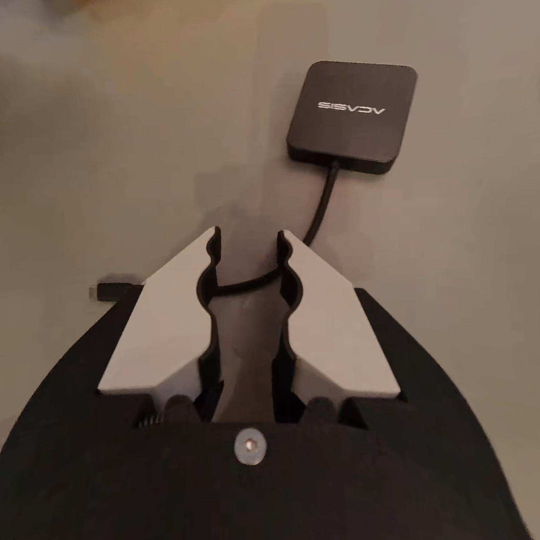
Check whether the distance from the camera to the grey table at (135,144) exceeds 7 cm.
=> yes
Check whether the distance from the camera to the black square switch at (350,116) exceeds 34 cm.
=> no
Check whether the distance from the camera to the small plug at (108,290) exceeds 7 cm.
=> yes
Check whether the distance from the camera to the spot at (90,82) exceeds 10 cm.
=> yes
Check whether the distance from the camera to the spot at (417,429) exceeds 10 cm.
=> no
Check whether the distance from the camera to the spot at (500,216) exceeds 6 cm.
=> yes
